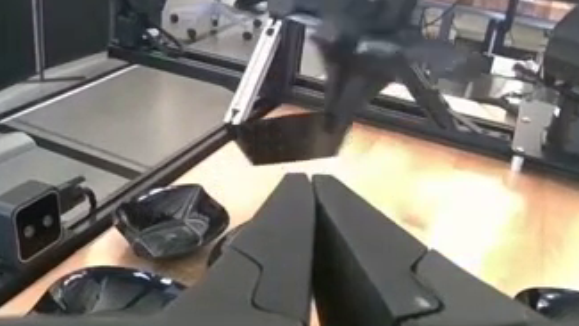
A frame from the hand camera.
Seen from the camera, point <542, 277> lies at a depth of 498 mm.
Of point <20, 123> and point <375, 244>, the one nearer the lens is point <375, 244>.
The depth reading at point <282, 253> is 75 mm.
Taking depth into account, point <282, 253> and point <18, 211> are 359 mm apart.
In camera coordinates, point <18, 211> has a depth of 384 mm.
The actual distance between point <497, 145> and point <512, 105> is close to 108 mm.
